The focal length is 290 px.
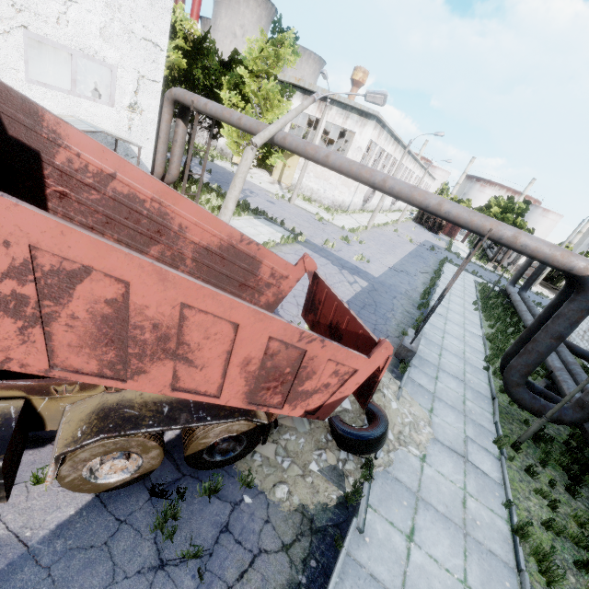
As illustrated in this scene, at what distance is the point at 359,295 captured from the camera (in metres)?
14.5

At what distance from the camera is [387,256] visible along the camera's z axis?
24.0 m

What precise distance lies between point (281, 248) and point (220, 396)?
1303cm

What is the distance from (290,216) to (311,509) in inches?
825

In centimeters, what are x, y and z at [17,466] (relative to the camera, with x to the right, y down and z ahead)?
(-344, 214, 367)

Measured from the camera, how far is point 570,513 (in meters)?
7.19

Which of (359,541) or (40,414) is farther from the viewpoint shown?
(359,541)

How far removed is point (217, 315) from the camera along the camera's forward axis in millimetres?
3039

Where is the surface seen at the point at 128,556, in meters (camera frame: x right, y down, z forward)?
(-2.18, 3.44, 3.87)

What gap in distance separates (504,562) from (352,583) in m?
3.40

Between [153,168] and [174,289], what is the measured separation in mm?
14467

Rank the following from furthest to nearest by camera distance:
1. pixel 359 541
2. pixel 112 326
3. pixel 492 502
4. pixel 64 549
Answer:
pixel 492 502, pixel 359 541, pixel 64 549, pixel 112 326

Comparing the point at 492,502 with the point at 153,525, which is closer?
the point at 153,525

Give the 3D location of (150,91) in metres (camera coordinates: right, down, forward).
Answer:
(-5.81, -8.18, 11.88)

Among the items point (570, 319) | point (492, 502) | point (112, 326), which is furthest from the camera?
point (570, 319)

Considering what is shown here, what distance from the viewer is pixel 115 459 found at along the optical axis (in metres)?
3.99

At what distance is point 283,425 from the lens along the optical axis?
244 inches

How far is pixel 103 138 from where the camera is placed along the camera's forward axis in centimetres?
1137

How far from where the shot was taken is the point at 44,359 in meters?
2.59

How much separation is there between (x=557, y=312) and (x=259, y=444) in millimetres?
8928

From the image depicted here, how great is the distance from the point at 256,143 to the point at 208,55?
13.0 meters

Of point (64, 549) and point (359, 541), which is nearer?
point (64, 549)

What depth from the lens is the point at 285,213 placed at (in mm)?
23812
